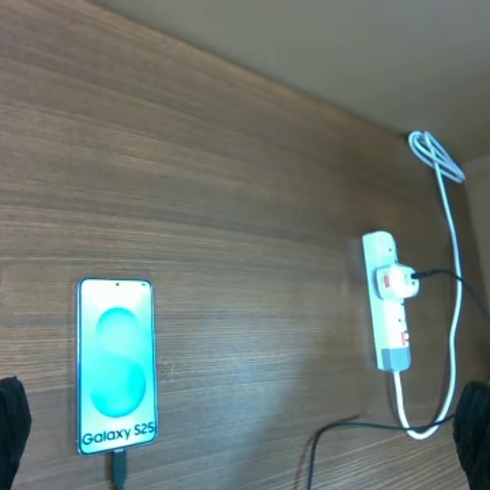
**Question:** Looking down the gripper's axis, how far ahead of the tips is the phone?
A) 10.6 cm
B) 22.7 cm
**Answer:** B

**Question:** how much do we shift the wrist sideways to center the fingers on the phone
A) left 11.5 cm
B) right 11.5 cm
**Answer:** A

